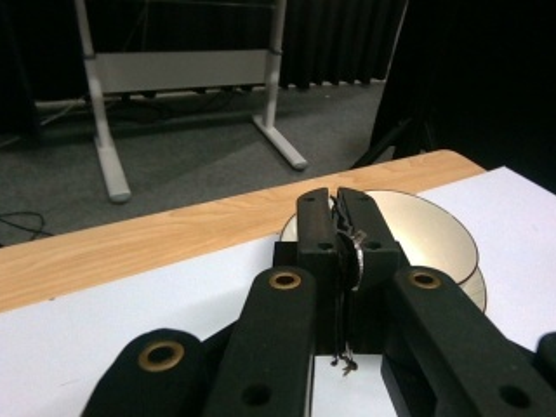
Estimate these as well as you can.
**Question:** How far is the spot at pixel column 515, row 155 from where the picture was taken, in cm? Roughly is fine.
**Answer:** That's 99 cm.

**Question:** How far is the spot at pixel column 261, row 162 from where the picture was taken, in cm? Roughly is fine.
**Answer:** That's 173 cm.

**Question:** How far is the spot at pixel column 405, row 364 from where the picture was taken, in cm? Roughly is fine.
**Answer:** That's 7 cm.

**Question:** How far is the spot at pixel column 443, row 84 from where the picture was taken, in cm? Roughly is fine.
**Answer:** That's 119 cm.

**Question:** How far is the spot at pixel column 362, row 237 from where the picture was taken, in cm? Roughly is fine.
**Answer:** That's 9 cm.

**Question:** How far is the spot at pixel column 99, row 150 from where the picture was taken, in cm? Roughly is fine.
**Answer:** That's 158 cm.

